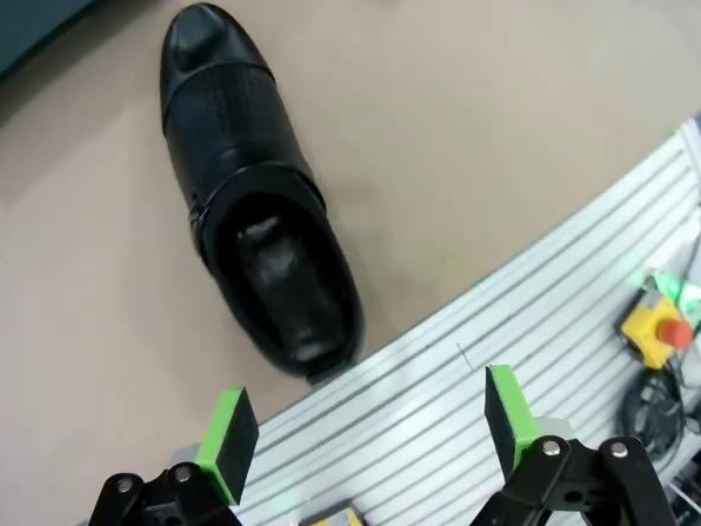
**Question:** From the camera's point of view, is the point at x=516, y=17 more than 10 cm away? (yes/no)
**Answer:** Yes.

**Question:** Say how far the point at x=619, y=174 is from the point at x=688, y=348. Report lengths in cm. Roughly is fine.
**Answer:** About 39 cm.

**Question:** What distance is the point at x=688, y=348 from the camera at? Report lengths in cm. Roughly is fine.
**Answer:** About 51 cm.

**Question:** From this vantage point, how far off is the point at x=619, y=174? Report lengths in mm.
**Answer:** About 337 mm.

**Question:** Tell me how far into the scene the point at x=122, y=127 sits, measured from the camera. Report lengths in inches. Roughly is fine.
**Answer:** About 11 in.

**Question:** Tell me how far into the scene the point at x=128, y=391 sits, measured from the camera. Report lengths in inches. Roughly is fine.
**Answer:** About 12 in.

